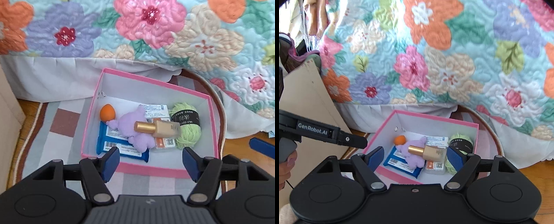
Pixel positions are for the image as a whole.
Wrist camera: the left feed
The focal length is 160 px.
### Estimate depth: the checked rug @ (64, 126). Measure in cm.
38.0

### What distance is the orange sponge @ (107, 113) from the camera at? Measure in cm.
38.9

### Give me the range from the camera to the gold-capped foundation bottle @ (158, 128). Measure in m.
0.364

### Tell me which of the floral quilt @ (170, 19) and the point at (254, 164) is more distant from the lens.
floral quilt @ (170, 19)

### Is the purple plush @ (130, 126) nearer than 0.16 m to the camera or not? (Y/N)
N

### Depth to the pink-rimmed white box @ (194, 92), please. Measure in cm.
39.8

